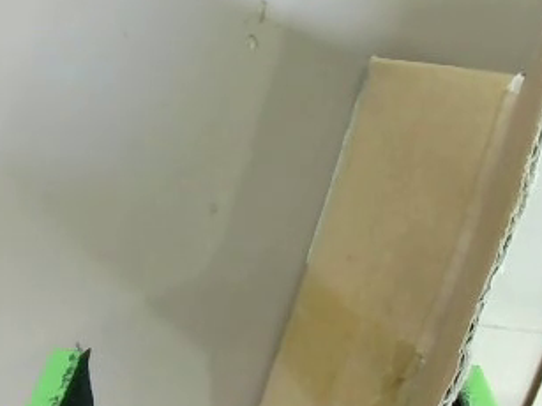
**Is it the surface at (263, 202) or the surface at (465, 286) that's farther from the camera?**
The farther one is the surface at (263, 202).

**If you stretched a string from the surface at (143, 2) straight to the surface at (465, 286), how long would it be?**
It comes to 170 mm.

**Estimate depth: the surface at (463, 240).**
Around 234 mm.

